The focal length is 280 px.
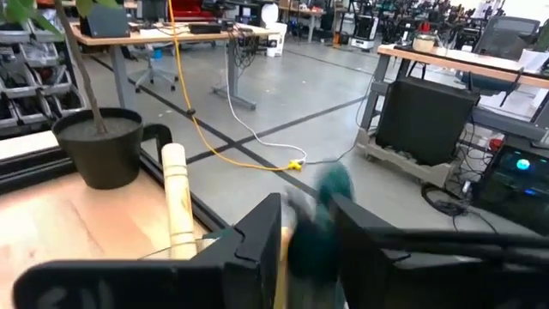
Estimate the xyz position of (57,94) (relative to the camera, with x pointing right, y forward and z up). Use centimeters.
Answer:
(-137.6, 172.0, 38.3)

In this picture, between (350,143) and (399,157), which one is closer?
(399,157)

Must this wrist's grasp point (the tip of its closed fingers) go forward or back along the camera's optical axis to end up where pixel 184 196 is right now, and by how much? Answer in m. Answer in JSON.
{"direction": "forward", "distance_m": 0.084}

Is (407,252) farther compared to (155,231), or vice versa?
(155,231)

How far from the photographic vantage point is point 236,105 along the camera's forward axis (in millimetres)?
3002

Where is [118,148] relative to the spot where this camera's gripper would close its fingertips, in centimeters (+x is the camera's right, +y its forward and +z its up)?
(-24.1, 29.4, 2.9)

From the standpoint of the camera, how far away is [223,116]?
2.733 meters

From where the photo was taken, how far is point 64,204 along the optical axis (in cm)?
40.0

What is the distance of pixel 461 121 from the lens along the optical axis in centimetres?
176.5

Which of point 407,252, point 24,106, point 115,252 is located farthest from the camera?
point 24,106

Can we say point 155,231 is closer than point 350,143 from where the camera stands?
Yes

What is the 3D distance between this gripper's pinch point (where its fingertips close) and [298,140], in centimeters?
236.0

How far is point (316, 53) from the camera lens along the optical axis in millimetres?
5699

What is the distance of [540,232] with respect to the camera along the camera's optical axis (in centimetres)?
175.4

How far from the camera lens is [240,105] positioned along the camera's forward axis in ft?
9.889

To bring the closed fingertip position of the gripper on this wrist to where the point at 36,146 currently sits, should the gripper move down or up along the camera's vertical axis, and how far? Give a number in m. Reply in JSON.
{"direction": "up", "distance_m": 0.036}

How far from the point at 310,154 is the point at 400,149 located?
2.254ft

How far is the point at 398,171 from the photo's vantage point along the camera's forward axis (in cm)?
217.7

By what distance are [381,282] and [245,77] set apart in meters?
4.009

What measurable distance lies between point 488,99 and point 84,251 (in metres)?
2.921

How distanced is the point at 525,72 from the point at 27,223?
2.389 m

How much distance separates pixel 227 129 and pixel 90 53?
2926 mm

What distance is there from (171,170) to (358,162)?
2155 mm

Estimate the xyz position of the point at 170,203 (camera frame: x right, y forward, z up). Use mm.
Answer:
(-72, 187, -33)

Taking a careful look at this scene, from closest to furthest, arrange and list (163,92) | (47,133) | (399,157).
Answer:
(47,133)
(399,157)
(163,92)

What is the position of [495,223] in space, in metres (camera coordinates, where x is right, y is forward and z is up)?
(1.416, 1.761, -0.437)

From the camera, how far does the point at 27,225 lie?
363mm
